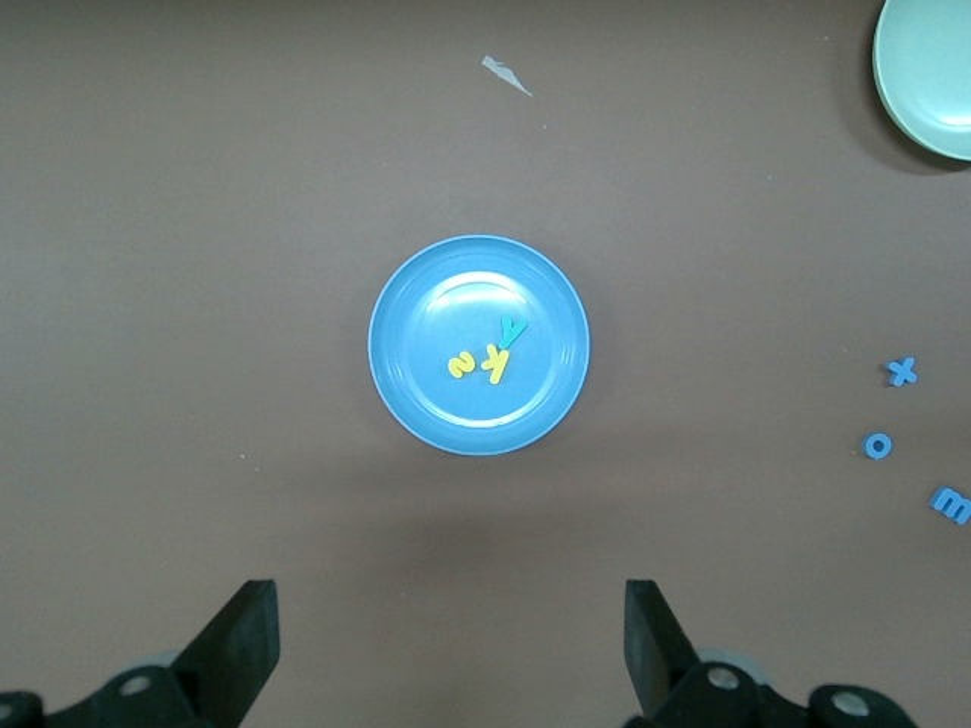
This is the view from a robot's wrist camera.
Operator: Across and up/down, how far is the blue plate at [480, 334] from where the TCP is pointing? (Unit: inches) Format: JSON Positive means right and up.
Robot: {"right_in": 0.0, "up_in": 2.4}
Operator: Tell me whether the jaws would still fall short of the blue plate at [480, 334] once pushed 30 inches along their axis. Format: JSON
Robot: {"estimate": false}
